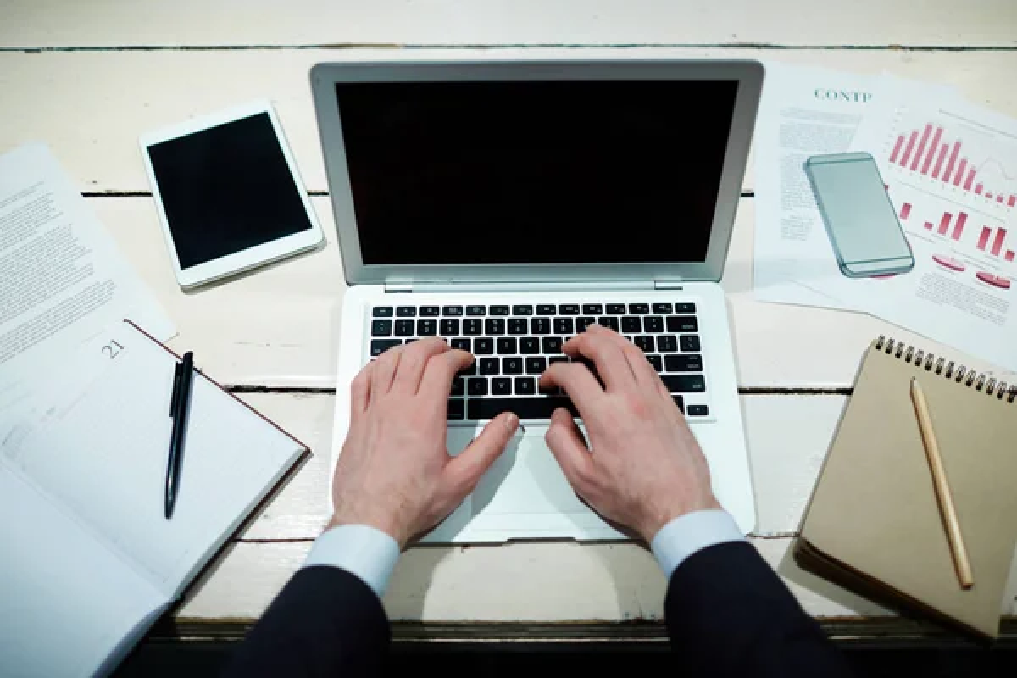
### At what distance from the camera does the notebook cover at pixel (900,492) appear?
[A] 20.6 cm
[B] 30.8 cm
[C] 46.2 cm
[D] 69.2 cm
D

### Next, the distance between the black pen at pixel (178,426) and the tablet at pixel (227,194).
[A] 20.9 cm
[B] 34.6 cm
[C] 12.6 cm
A

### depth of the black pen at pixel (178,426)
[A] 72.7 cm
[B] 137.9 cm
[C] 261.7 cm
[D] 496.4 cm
A

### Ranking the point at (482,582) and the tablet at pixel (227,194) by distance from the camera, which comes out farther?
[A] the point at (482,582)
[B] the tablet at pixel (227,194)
B

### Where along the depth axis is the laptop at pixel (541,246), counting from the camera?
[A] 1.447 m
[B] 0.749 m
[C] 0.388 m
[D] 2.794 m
B

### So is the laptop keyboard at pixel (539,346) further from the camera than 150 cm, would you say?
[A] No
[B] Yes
A

